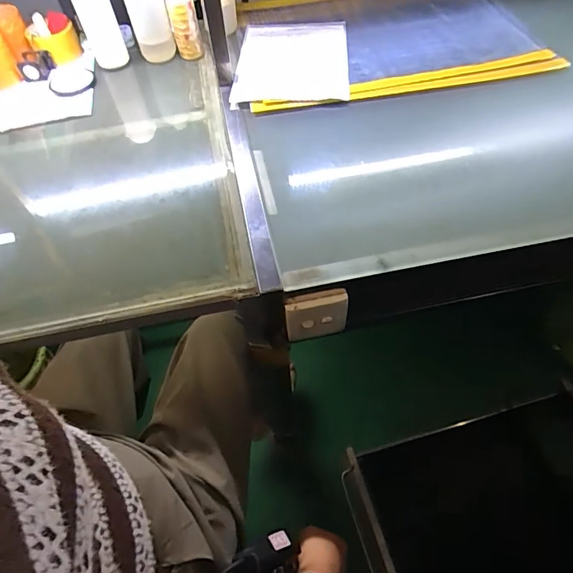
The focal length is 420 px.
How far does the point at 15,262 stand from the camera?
961 millimetres

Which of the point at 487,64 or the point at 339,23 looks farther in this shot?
the point at 339,23

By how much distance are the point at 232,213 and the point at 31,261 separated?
0.643 metres

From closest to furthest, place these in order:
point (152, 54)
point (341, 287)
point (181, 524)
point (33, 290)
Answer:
point (181, 524), point (341, 287), point (152, 54), point (33, 290)

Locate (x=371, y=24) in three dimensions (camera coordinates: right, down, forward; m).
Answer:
(0.180, -0.556, 0.889)

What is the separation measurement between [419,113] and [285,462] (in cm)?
90.6

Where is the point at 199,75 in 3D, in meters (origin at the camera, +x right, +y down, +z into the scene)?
(-0.172, -0.418, 0.825)

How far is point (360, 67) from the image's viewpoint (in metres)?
0.804

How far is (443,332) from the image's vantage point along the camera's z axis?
1.383 meters

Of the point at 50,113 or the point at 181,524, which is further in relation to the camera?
the point at 50,113

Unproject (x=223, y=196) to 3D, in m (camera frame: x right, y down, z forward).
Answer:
(-0.094, -0.134, 0.622)

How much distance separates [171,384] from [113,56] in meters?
0.690

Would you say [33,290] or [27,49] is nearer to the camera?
[27,49]

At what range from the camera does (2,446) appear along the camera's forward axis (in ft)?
0.661

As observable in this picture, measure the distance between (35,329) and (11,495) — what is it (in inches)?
15.01

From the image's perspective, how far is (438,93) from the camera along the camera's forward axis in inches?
30.08

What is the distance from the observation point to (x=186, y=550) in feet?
1.330

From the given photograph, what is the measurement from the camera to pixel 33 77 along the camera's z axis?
0.812 m

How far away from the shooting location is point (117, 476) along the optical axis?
36.6cm

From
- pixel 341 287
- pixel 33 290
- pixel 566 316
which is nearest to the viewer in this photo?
pixel 341 287

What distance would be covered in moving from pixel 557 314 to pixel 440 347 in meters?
0.346

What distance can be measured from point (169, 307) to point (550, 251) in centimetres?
51.8

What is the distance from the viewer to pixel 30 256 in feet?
3.183
